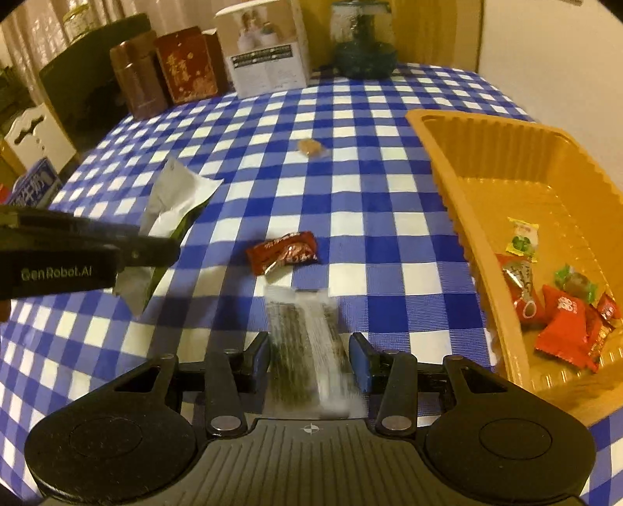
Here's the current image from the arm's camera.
Taking depth into account, what's the distance between the orange plastic tray at <460, 187> and the small brown wrapped candy at <312, 148> (m)? Roughly is fine.
Answer: 0.19
Can you estimate how long the red candy packet at <282, 251> is (m)? Roughly is fine.
Answer: 0.06
Let me know the depth of the red candy packet at <282, 251>. [m] Roughly is fine.
Answer: 0.22
For my lab report, what is the width of the red candy packet at <282, 251> (m)? Roughly is fine.
Answer: 0.02
Which one is farther, camera-wise: the orange plastic tray at <460, 187> or the small brown wrapped candy at <312, 148>?
Answer: small brown wrapped candy
